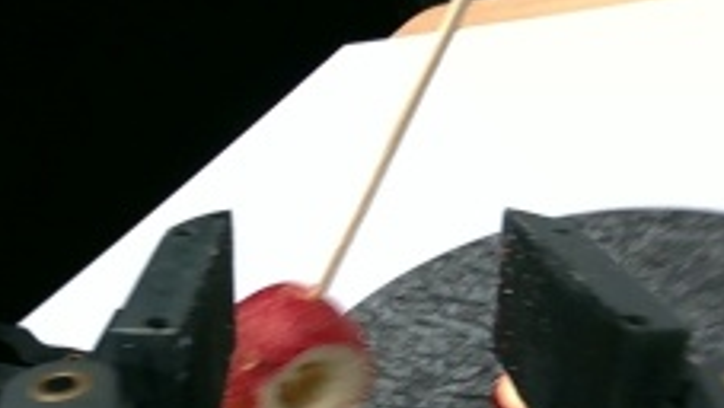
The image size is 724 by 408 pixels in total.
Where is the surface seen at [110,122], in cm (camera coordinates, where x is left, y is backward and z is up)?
(49.7, -133.4, 16.1)

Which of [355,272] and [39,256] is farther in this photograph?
[39,256]

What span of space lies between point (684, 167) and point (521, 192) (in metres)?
0.067

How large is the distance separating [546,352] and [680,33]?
1.063ft

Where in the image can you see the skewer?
(416, 100)

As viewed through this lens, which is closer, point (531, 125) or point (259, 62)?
point (531, 125)

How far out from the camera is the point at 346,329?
125mm

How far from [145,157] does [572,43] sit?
43.99 inches

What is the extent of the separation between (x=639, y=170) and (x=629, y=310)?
23.3cm

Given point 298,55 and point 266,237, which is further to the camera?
point 298,55

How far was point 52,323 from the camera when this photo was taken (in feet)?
1.507

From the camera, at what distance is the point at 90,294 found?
46.8 centimetres

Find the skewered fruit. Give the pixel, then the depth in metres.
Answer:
(295, 368), 0.121 metres

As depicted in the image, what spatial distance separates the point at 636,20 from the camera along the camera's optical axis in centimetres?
40.0

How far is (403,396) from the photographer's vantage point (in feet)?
0.760

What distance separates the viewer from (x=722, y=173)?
0.874ft

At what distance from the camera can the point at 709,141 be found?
0.284m

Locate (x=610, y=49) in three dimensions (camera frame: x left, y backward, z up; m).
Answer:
(-0.133, -0.387, 0.083)

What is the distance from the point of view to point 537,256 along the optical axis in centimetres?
9.2
